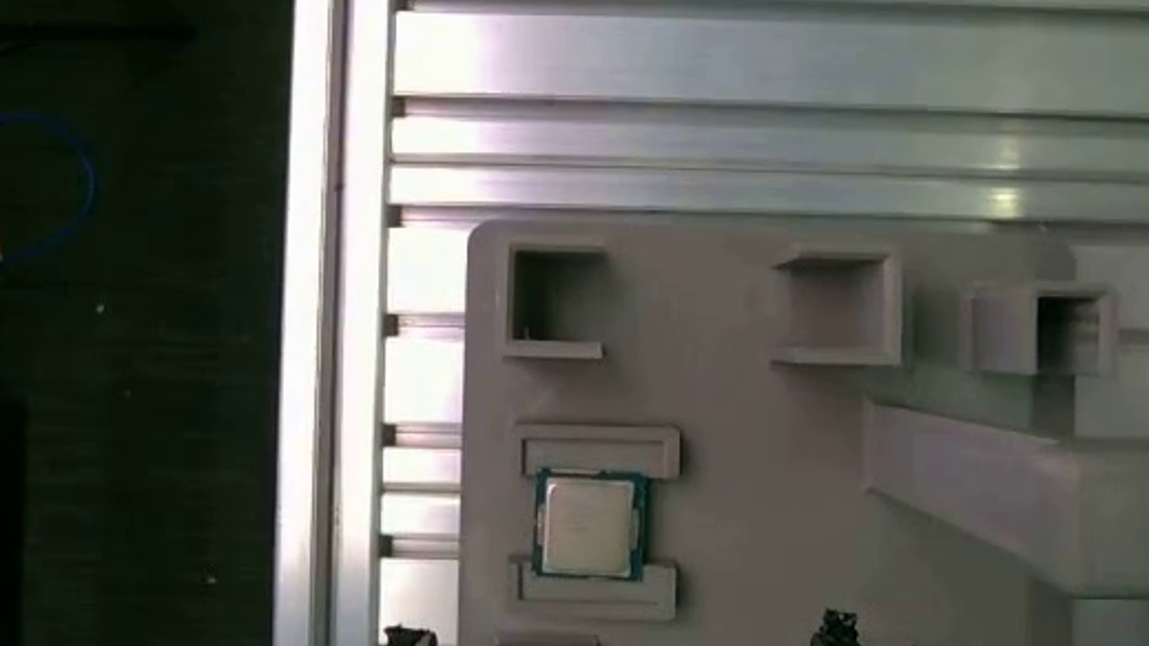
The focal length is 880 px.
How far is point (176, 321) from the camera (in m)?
1.181
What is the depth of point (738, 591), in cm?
30.8
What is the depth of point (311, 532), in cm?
31.6
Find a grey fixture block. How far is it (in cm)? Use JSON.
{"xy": [1101, 525], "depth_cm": 17.0}
